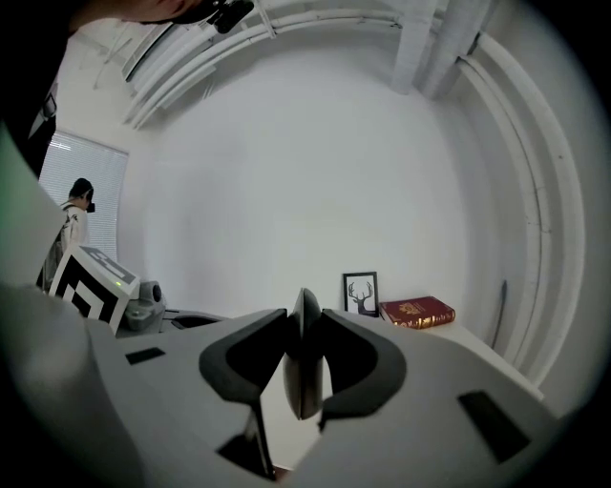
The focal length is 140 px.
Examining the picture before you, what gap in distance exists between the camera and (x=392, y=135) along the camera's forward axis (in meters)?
0.58

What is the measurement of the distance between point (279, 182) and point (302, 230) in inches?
11.07

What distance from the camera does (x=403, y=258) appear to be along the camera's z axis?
22.57 inches

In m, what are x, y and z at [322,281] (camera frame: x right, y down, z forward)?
(0.076, 0.199, 0.658)

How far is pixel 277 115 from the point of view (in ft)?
2.38

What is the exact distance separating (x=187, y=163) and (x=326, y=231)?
4.157 feet

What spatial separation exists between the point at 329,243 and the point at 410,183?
1.577 feet

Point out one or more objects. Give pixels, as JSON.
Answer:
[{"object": "computer mouse", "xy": [304, 367]}]

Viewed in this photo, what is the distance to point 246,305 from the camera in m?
0.75

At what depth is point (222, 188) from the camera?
80.5 cm

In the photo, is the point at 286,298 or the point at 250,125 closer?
the point at 286,298

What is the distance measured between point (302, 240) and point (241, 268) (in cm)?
38.9

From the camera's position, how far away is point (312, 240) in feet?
2.21

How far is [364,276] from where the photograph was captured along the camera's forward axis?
0.60 m

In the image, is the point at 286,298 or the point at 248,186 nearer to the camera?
the point at 286,298

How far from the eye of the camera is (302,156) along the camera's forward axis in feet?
2.25

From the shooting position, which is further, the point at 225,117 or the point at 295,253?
the point at 225,117

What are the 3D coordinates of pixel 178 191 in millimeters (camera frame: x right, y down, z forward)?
(-1068, -405, 937)
